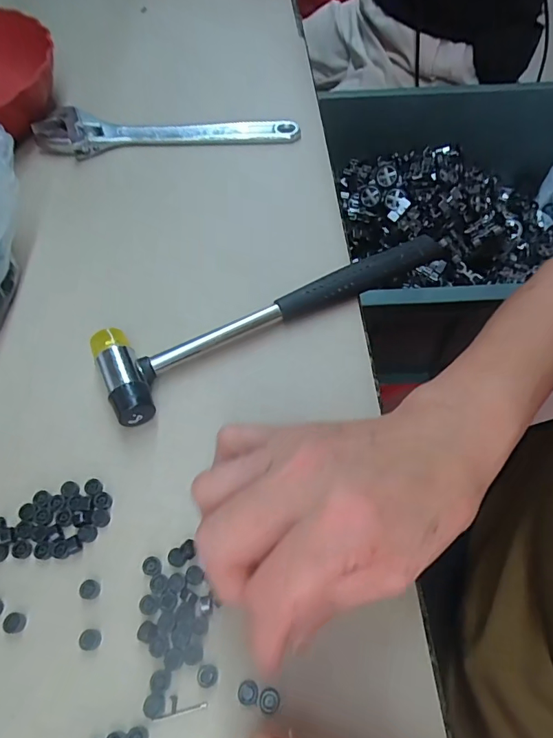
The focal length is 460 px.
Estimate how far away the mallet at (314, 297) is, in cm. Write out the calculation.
Opposite edges: (96, 365), (443, 249)
Actual size ≈ 24.9 cm
Size in pixels = √((443 − 96)² + (365 − 249)²) = 366 px
Depth = focal length × actual size ÷ size in pixels = 460 × 24.9 ÷ 366 = 31.3 cm
